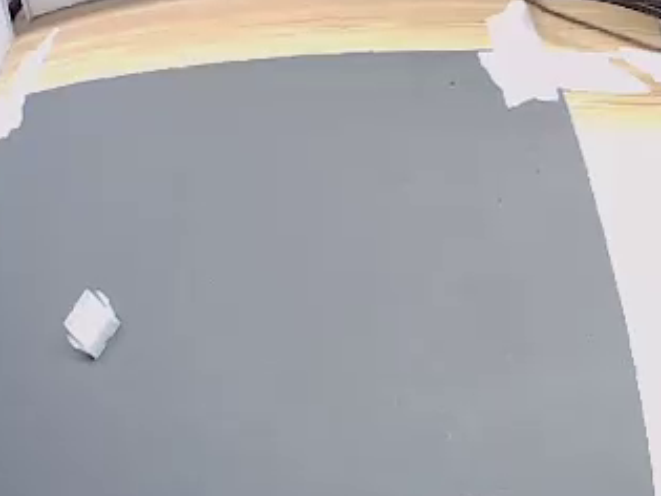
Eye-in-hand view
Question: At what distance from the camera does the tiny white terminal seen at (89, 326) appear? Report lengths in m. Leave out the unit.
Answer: 0.228

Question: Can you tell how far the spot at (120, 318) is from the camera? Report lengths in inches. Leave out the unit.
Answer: 9.8

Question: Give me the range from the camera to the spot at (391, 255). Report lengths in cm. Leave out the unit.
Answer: 25.6

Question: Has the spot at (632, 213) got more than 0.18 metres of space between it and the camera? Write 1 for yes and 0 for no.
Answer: 1

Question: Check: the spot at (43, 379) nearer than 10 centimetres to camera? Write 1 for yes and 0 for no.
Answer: 0

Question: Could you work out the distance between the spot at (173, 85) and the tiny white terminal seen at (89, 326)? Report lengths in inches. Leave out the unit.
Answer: 6.3

